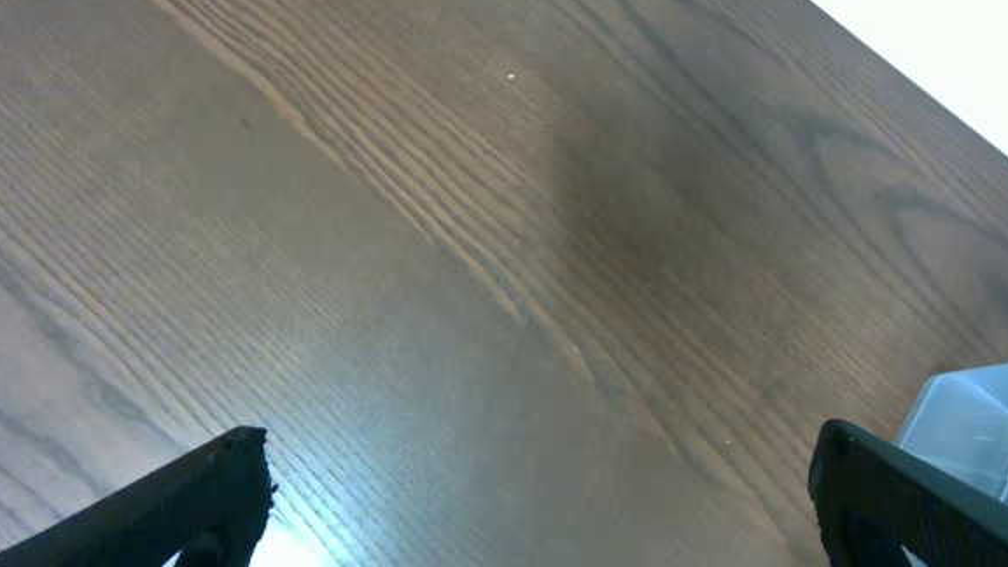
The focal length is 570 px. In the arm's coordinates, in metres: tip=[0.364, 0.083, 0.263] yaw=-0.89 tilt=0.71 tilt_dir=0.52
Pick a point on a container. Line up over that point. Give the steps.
Container: at (993, 427)
Where the gripper would land: (466, 408)
Gap right in the image: about 0.366 m
Gap up in the image: about -0.011 m
Image right, in the arm's axes = (cos(yaw), sin(yaw)) = (cos(-0.89), sin(-0.89)) = (0.629, -0.777)
Image up, in the arm's axes = (-sin(yaw), cos(yaw)) = (0.777, 0.629)
Move = gap right * image right + gap up * image up = 0.366 * (0.629, -0.777) + (-0.011) * (0.777, 0.629) = (0.222, -0.291) m
Target = tip + move = (0.364, 0.083) + (0.222, -0.291) = (0.586, -0.208) m
Distance to move = sqrt(0.222^2 + (-0.291)^2) = 0.366 m
Lined up before moving (within 0.02 m)? 0.366 >= 0.02, so no
